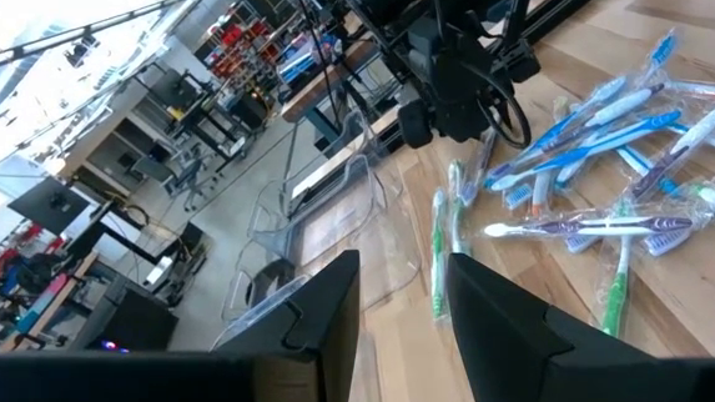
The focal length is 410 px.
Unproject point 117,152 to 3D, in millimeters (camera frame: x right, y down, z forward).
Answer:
(-3306, -663, 5666)

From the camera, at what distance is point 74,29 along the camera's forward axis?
4.919 metres

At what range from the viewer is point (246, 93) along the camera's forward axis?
19.800 ft

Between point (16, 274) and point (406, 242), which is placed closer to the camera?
point (406, 242)

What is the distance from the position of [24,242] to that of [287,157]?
2548 mm

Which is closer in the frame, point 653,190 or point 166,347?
point 653,190

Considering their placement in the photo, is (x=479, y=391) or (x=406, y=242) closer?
(x=479, y=391)

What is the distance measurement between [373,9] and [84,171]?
614.4 cm

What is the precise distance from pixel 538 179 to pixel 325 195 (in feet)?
1.501

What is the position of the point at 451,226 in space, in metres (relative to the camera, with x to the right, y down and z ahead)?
(0.112, 0.031, 0.480)

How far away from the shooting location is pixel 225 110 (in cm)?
599.2

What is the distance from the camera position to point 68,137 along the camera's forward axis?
5280mm

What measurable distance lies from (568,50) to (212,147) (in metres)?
6.033

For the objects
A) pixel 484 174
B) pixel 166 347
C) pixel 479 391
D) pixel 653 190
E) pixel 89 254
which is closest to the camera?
pixel 479 391

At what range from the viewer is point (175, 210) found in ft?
18.947

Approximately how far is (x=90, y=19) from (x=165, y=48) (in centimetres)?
88.2

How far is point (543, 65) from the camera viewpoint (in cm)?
60.3

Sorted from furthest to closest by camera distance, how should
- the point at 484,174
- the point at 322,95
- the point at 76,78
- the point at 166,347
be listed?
the point at 76,78 > the point at 166,347 > the point at 322,95 > the point at 484,174

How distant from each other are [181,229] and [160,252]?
407mm

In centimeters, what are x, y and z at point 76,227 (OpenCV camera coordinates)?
(-264.4, 25.4, 385.9)

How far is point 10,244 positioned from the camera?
3691 millimetres

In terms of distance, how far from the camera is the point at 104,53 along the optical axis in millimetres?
5417

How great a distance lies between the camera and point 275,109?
243.82 inches
